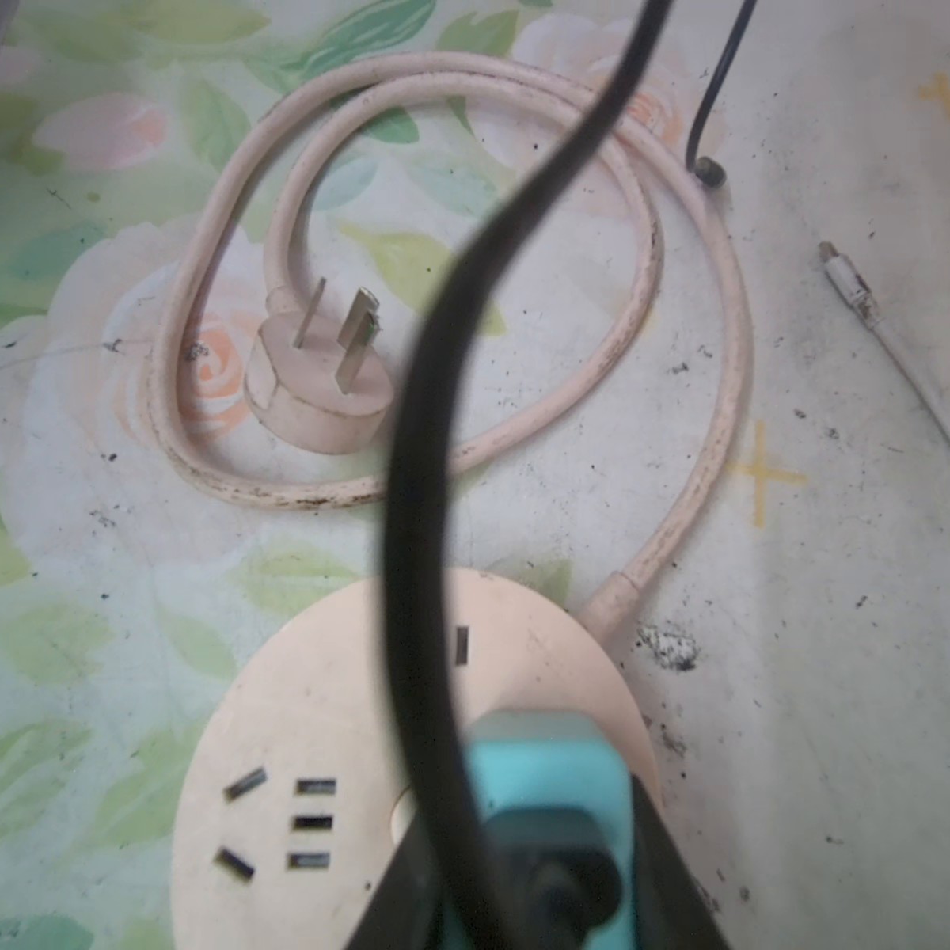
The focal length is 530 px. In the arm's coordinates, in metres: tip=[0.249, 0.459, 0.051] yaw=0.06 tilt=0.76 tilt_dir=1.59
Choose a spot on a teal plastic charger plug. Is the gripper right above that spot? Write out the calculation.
Teal plastic charger plug: at (548, 773)
Where the gripper would land: (522, 763)
Error right in the image ≈ 0.001 m
Error up in the image ≈ 0.008 m
Image right, in the arm's axes = (cos(yaw), sin(yaw)) = (cos(0.06), sin(0.06)) = (0.998, 0.060)
Image up, in the arm's axes = (-sin(yaw), cos(yaw)) = (-0.060, 0.998)
Move = error right × image right + error up × image up = 0.001 × (0.998, 0.060) + 0.008 × (-0.060, 0.998) = (0.001, 0.008) m
New position = tip + move = (0.249, 0.459) + (0.001, 0.008) = (0.250, 0.467) m
Distance to move = √(0.001² + 0.008²) = 0.008 m
Lined up (within 0.02 m)? 0.008 < 0.02, so yes
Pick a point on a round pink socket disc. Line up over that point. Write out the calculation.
Round pink socket disc: at (300, 698)
Where the gripper would land: (522, 763)
Error right in the image ≈ -0.049 m
Error up in the image ≈ 0.016 m
Image right, in the arm's axes = (cos(yaw), sin(yaw)) = (cos(0.06), sin(0.06)) = (0.998, 0.060)
Image up, in the arm's axes = (-sin(yaw), cos(yaw)) = (-0.060, 0.998)
Move = error right × image right + error up × image up = -0.049 × (0.998, 0.060) + 0.016 × (-0.060, 0.998) = (-0.050, 0.013) m
New position = tip + move = (0.249, 0.459) + (-0.050, 0.013) = (0.199, 0.472) m
Distance to move = √((-0.050)² + 0.013²) = 0.052 m
Lined up already (within 0.02 m)? 0.052 ≥ 0.02, so no
